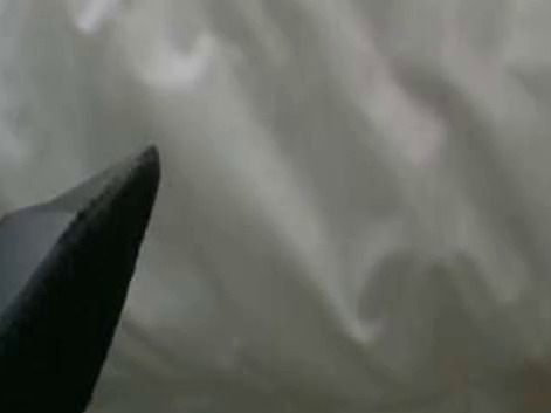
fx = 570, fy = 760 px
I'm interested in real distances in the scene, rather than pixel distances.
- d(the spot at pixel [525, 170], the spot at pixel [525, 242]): 16 millimetres
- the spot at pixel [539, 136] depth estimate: 144 millimetres
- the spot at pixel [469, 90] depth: 150 millimetres
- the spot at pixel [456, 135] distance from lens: 154 millimetres
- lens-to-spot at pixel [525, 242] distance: 152 millimetres
